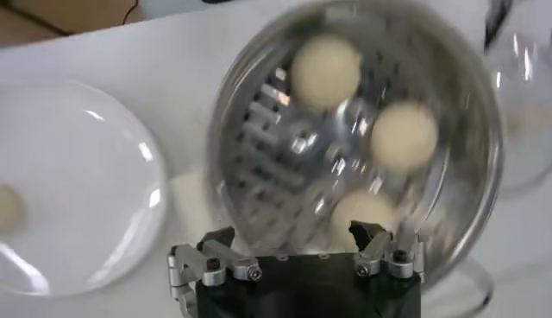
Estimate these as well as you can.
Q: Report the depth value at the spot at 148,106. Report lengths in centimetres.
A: It's 43.8 cm away.
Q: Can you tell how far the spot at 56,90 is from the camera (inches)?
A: Roughly 15.7 in.
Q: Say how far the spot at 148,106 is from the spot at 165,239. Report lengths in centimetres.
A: I get 21.4 cm.
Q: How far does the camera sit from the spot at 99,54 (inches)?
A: The depth is 16.4 in.
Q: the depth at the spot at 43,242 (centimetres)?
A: It's roughly 43.0 cm from the lens.
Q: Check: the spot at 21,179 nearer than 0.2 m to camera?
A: no
